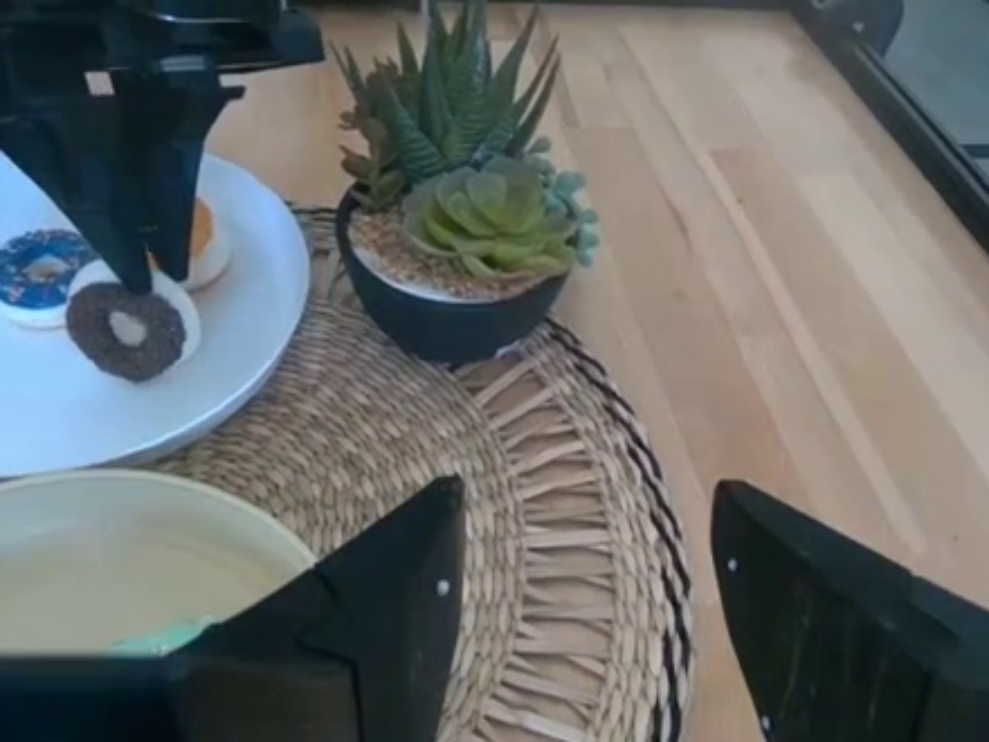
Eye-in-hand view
Would a leftward swipe starting at the sprinkled mini donut located at (34, 266), as seen by the camera, head toward the plant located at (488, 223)?
Options: no | yes
Answer: no
A curtain is raised over the photo from its bottom edge. Which of the plant or the chocolate sprinkle donut located at (138, 363) gets covered first?
Options: the chocolate sprinkle donut | the plant
Answer: the chocolate sprinkle donut
Does nudging the sprinkled mini donut located at (34, 266) on its right side, as the camera sees it, move it closer or farther, relative to the plant?
Options: farther | closer
Answer: farther
If you had to point to where the chocolate sprinkle donut located at (138, 363) isn't, would you point right or left of centre?
Options: right | left
Answer: right
Within the frame, could more equal-width items be lined up side by side to the left of the chocolate sprinkle donut located at (138, 363) than to its right?
Options: yes | no
Answer: no
